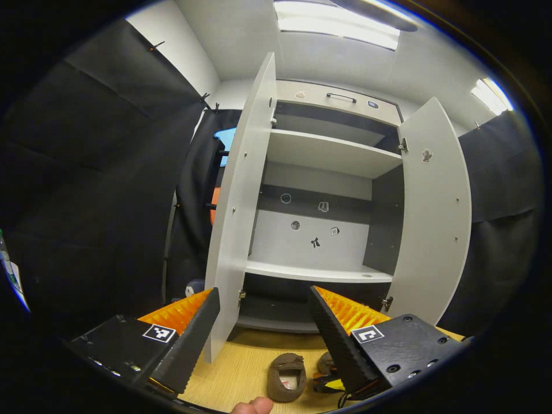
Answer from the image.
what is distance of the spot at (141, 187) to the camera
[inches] ~28.7 in
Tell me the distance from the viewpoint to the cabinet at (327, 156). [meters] ~0.638 m
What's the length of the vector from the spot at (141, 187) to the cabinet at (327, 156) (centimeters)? ~86.5 cm
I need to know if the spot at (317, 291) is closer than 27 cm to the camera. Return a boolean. true
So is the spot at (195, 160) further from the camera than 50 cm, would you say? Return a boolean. true
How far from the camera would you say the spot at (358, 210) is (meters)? ~0.697 m
